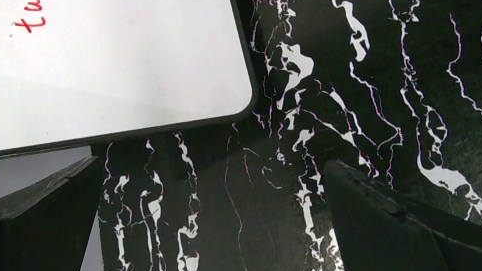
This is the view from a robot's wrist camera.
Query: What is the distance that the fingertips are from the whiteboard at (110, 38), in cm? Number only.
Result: 19.3
